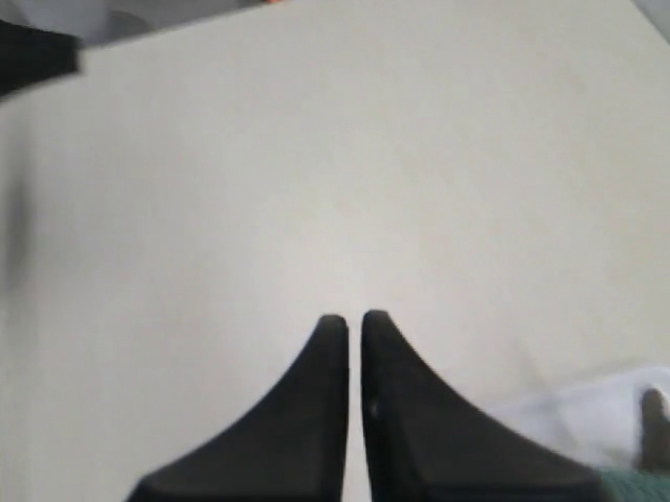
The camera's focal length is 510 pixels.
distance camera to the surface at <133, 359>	40.6 centimeters.
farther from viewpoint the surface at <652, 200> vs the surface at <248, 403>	The surface at <652, 200>.
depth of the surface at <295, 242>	45.3 centimeters.
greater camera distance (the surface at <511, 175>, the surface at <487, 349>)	The surface at <511, 175>.
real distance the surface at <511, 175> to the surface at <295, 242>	21.1 centimeters.
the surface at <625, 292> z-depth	43.4 centimeters.
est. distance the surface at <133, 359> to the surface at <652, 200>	46.7 centimeters.
